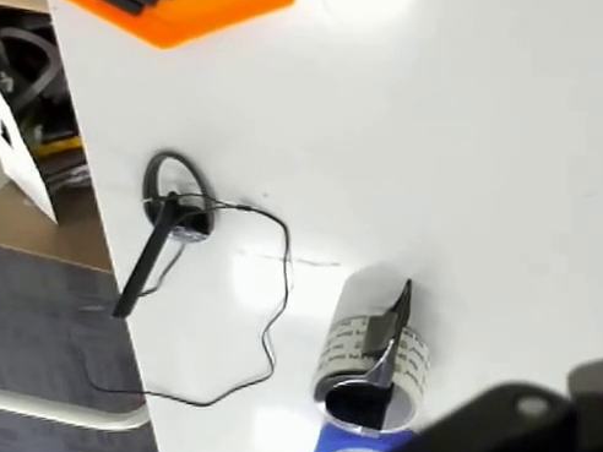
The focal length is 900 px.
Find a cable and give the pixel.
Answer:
[286, 257]

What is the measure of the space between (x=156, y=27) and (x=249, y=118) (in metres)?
0.08

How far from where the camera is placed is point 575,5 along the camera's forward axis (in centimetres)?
48.8

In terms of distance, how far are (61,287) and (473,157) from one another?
212.7 cm

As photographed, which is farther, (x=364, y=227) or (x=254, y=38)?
(x=364, y=227)

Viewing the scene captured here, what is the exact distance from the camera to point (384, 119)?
0.58 metres

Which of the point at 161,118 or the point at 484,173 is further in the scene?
the point at 161,118

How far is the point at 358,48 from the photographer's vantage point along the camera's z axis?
55.1 centimetres

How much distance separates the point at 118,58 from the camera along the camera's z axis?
0.61m

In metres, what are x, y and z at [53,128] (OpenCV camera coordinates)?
(-0.371, -0.151, 1.513)

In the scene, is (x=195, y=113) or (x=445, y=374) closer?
(x=195, y=113)

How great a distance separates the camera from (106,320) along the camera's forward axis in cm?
263.2

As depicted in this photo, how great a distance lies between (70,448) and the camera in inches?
124.70

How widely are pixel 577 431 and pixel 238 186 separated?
0.55m

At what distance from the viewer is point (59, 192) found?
5.020ft

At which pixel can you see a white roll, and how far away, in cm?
[405,372], 70.0 cm

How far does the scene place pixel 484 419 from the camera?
0.12 metres

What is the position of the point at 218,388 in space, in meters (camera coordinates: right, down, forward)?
(-0.073, 0.150, 0.860)

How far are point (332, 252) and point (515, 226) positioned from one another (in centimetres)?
14.4
